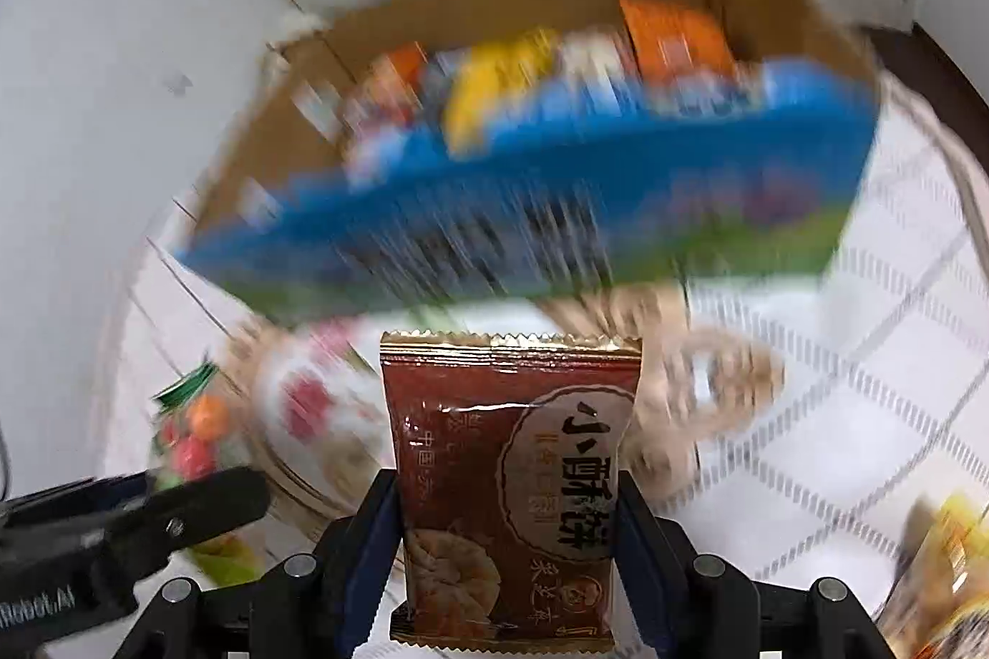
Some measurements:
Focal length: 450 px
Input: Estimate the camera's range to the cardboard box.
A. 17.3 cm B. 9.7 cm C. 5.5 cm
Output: A
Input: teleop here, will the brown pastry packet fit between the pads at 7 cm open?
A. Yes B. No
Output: A
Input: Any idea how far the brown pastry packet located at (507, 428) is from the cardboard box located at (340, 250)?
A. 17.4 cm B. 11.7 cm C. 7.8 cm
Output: B
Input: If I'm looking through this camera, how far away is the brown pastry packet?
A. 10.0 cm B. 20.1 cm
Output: A
